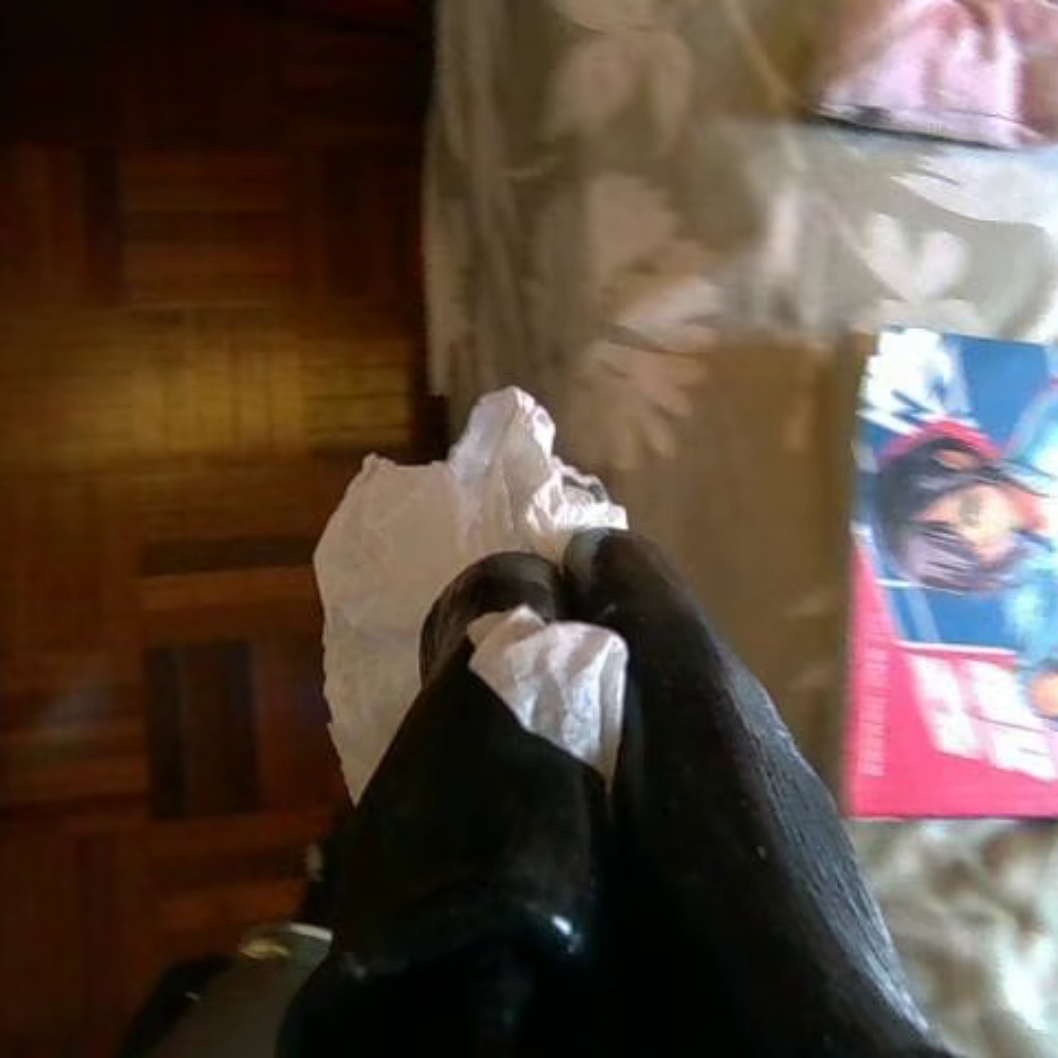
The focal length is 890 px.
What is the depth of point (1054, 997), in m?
0.289
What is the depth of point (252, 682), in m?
0.697
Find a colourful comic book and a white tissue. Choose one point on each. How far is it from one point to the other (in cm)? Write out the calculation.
Colourful comic book: pixel (1056, 527), depth ≈ 29.1 cm
White tissue: pixel (411, 527), depth ≈ 12.1 cm
Offset across the image ≈ 18.8 cm
Depth offset = 29.1 - 12.1 = 17.0 cm
Distance = √(offset across the image² + depth offset²) = √(18.8² + 17.0²) = 25.3 cm
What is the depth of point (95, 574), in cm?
67.9
